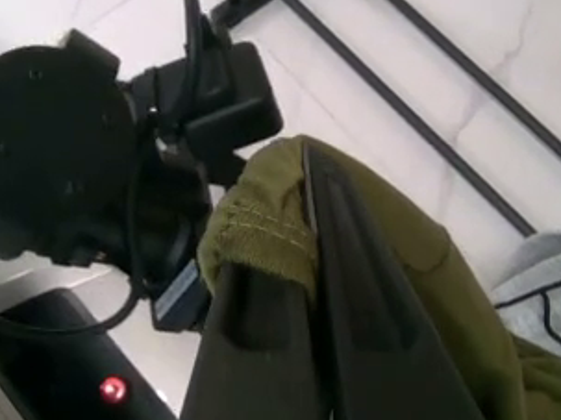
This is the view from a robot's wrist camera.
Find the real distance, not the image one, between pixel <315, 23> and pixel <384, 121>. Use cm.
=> approx. 21.5 centimetres
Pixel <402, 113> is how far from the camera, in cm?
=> approx. 99.2 centimetres
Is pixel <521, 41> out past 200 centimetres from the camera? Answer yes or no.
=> no
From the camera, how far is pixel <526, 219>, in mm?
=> approx. 950 millimetres
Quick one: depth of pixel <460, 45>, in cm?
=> approx. 104.2 centimetres
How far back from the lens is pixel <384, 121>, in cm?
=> approx. 99.5 centimetres
